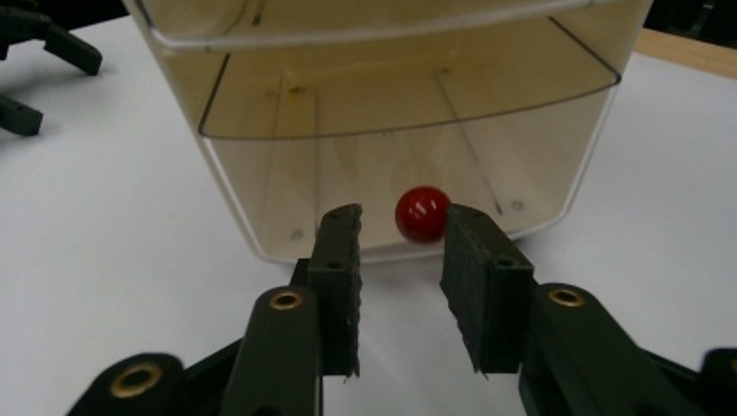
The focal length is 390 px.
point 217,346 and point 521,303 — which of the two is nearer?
point 521,303

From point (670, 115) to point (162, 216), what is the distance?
0.972 feet

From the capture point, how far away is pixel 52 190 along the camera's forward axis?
228 mm

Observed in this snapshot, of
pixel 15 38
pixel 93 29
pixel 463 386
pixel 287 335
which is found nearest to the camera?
pixel 287 335

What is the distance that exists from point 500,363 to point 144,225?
0.191 m

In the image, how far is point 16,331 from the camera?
6.37 inches

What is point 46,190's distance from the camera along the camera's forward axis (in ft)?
0.749

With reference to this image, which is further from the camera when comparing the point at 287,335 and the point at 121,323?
the point at 121,323

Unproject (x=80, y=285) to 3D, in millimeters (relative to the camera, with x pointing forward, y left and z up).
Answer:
(176, 132, -36)

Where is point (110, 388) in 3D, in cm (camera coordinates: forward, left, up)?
(5.3, 3.5, -2.5)

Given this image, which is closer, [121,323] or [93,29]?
[121,323]

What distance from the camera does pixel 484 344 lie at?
3.01 inches

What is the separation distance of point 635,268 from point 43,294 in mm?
259

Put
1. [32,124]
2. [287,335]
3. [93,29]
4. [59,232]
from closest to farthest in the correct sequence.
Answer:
[287,335] → [59,232] → [32,124] → [93,29]

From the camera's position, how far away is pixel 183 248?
187 millimetres

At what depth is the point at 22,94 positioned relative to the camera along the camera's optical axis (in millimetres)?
322

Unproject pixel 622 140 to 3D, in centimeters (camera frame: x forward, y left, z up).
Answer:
(21.5, -14.3, 3.8)

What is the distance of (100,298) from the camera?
0.170 m

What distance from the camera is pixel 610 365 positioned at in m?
0.053

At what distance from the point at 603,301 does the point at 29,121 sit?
358 millimetres

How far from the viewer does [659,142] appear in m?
0.211

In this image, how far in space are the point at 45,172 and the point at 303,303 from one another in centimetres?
26.1

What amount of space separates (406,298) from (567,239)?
7.8 centimetres
